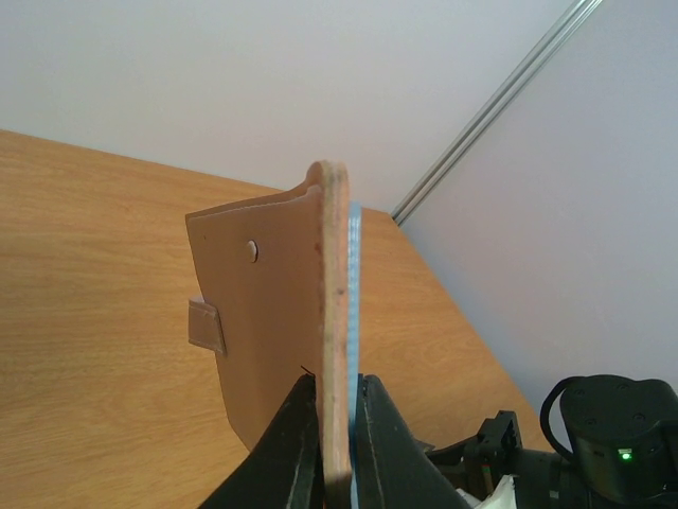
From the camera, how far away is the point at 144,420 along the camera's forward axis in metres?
0.341

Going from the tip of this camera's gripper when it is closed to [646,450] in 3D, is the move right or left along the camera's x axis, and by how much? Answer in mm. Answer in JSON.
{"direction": "right", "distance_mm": 186}

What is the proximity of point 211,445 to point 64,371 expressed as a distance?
13.5 centimetres

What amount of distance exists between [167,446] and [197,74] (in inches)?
17.31

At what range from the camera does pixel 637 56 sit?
0.701 meters

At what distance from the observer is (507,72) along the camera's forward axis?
0.821m

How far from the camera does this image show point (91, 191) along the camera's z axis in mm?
488

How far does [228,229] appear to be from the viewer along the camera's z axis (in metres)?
0.141

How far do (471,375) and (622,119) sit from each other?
513 millimetres

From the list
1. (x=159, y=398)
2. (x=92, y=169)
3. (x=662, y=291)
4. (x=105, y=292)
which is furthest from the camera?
(x=662, y=291)

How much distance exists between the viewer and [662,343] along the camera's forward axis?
2.144ft

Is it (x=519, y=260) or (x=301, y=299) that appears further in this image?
(x=519, y=260)

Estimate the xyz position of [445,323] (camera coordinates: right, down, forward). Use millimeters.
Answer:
(204, 134, 769)

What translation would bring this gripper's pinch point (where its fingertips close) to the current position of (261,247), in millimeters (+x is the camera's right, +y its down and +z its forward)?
(-22, -35, 22)

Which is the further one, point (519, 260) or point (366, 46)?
point (519, 260)

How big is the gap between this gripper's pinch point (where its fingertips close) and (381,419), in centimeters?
2.5

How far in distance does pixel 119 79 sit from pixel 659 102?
2.674ft

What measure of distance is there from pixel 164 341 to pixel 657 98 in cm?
82.5

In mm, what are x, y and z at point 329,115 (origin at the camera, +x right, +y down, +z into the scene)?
(-10, -228, 692)

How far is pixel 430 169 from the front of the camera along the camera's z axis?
93.9 centimetres

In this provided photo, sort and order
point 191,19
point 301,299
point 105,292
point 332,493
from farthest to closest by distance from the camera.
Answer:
point 191,19 > point 105,292 > point 301,299 > point 332,493

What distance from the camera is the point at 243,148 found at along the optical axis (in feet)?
2.160

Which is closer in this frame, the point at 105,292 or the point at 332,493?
the point at 332,493

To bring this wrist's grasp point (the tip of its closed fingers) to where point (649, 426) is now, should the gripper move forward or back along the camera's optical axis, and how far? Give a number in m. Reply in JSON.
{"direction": "forward", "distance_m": 0.151}

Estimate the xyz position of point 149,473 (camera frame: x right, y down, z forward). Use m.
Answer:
(-0.143, 0.171, 0.316)

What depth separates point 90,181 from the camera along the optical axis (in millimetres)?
497

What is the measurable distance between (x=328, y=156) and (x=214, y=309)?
2.044ft
